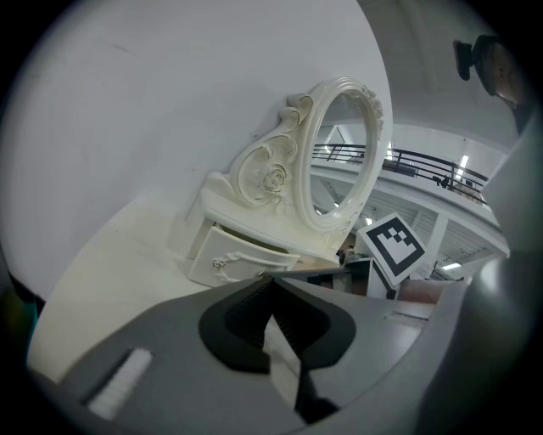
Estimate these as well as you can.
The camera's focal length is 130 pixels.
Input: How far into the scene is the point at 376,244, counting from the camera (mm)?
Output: 103
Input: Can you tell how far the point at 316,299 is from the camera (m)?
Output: 0.069
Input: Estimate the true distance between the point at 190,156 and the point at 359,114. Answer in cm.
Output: 76.2
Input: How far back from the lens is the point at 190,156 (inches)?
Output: 8.7
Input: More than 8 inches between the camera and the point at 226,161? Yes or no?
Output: Yes
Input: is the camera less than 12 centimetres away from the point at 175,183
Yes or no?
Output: No
